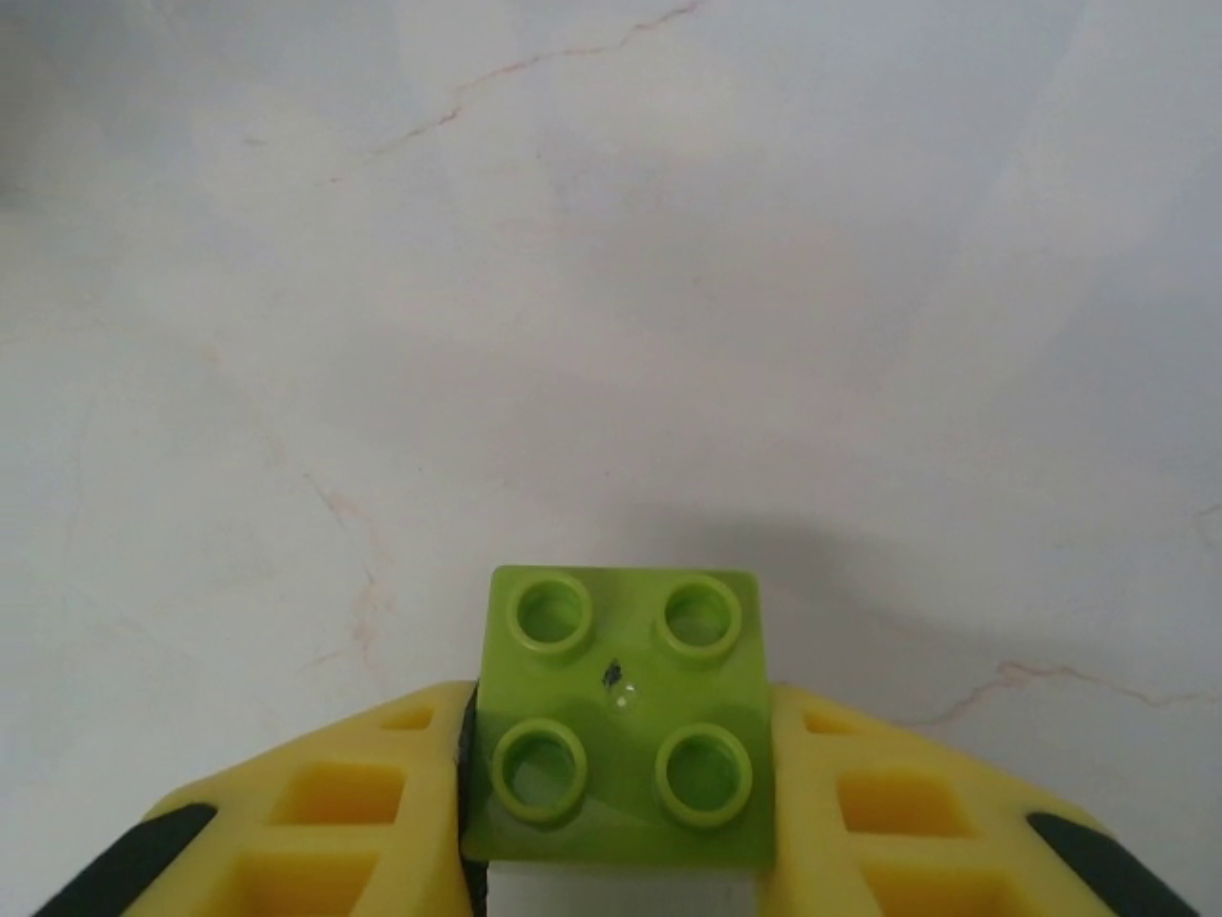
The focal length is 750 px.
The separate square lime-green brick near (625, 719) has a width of 3.1 cm.
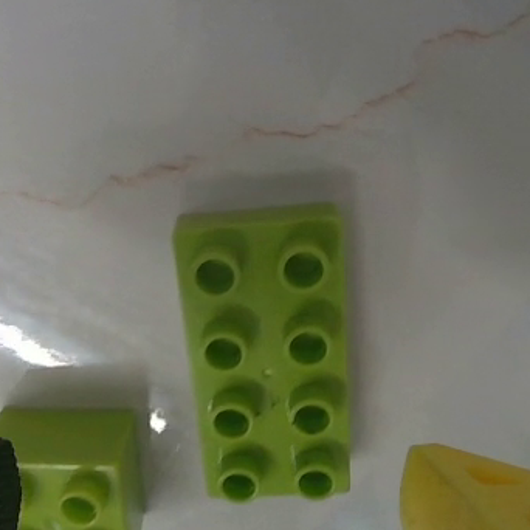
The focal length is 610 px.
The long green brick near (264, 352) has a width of 3.1 cm.
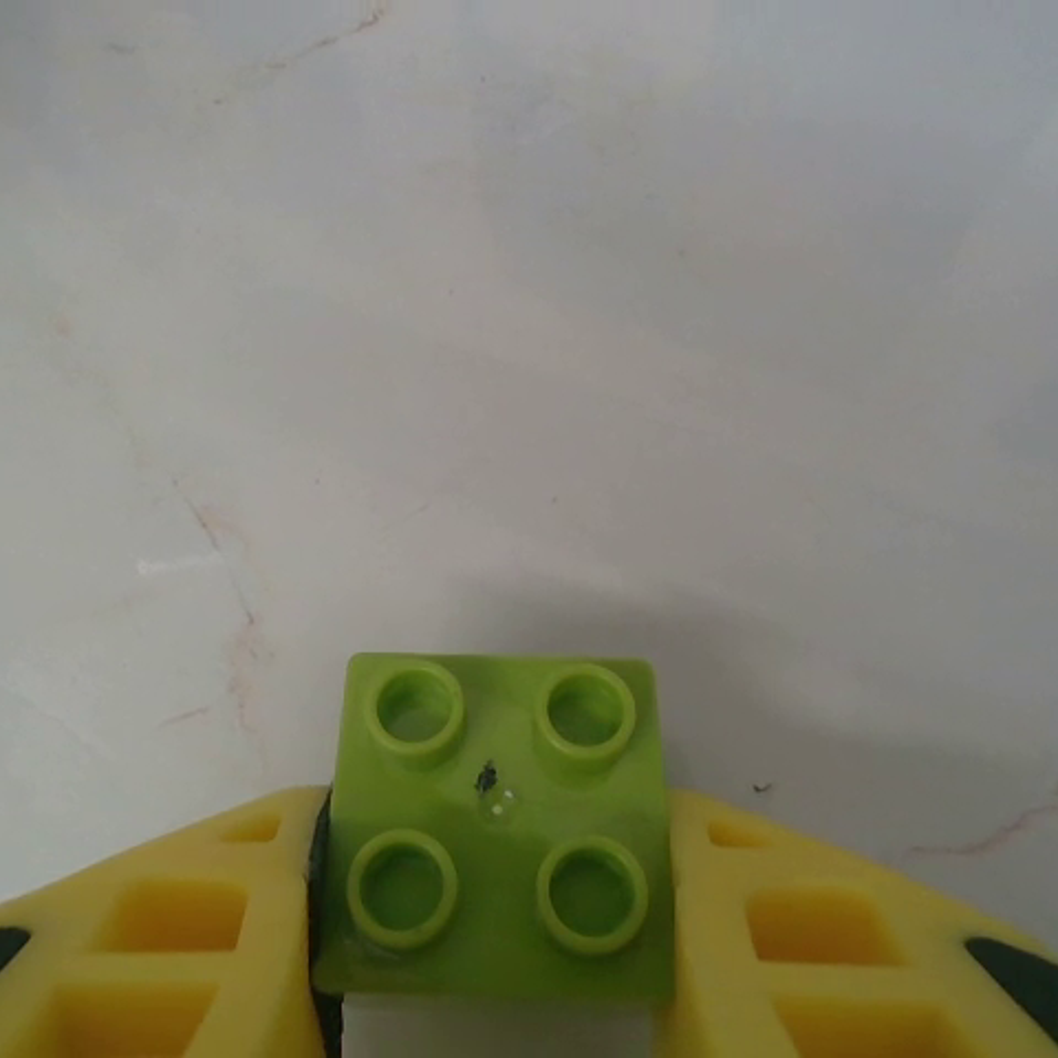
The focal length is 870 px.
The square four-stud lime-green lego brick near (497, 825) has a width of 3.1 cm.
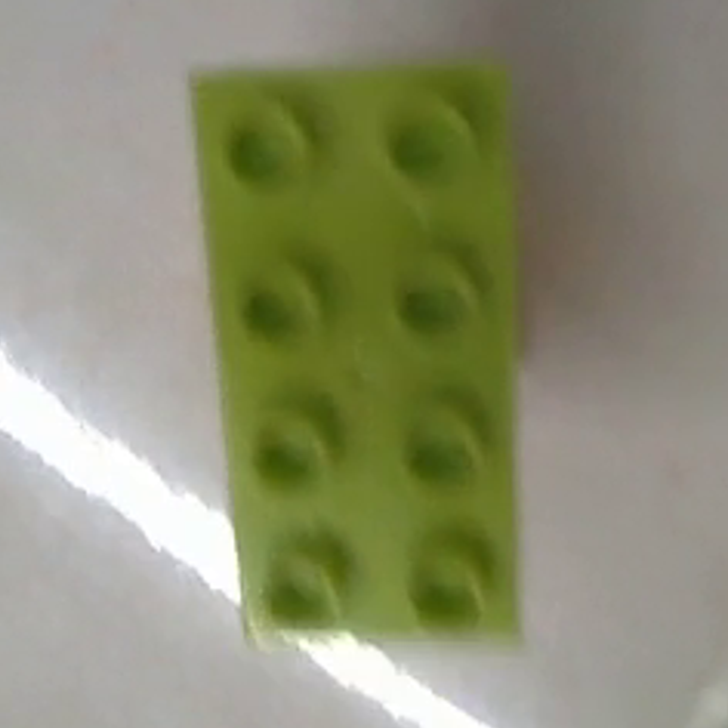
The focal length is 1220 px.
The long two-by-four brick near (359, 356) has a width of 3.0 cm.
